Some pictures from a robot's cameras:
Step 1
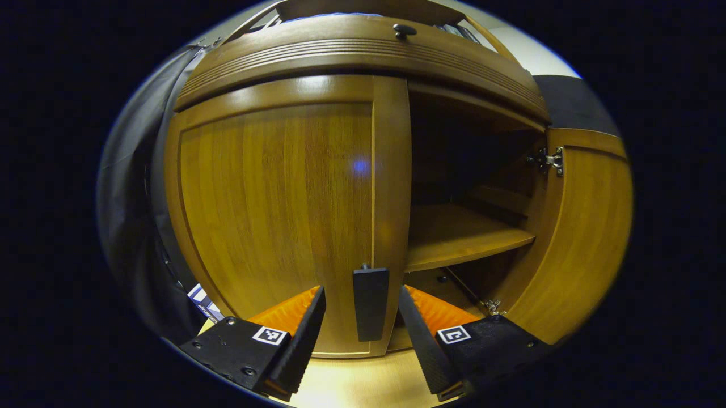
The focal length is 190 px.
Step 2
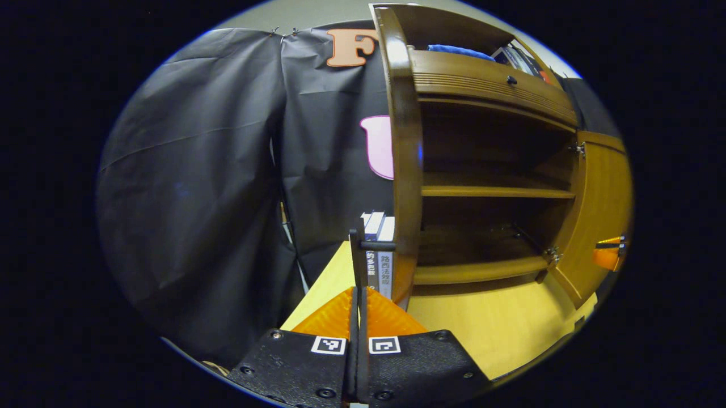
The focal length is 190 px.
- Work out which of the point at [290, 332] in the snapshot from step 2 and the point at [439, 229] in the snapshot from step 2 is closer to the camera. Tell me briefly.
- The point at [290, 332] in the snapshot from step 2 is closest.
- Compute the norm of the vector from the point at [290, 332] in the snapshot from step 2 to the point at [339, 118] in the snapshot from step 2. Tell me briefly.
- About 71.3 cm, straight-line.
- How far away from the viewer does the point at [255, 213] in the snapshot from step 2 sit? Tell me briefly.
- Close to 49.5 cm.
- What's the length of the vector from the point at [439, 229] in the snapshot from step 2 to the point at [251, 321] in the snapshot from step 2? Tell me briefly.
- That's roughly 86.1 cm.
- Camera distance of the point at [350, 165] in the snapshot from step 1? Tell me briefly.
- It's 14.5 cm away.
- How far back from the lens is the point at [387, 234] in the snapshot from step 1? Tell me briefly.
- That's 16.5 cm.
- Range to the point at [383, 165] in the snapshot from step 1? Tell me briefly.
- Looks like 14.5 cm.
